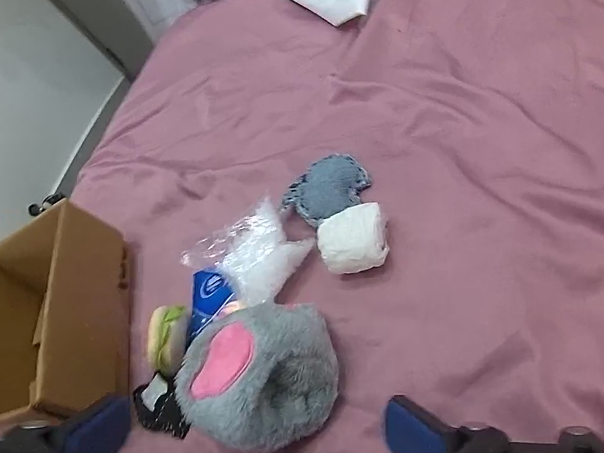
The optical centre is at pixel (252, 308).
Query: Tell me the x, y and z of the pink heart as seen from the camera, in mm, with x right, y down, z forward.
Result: -18, 42, 259
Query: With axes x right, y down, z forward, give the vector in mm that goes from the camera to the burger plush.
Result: -63, 37, 330
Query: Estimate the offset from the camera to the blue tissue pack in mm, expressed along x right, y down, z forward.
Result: -35, 6, 354
